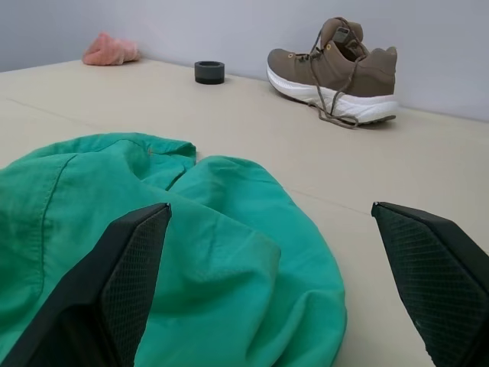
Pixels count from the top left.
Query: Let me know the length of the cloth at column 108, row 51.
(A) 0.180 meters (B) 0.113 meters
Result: (B)
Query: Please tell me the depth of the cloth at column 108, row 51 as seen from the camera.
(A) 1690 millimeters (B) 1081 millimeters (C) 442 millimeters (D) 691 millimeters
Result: (D)
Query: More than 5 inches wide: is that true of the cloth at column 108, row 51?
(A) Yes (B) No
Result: (B)
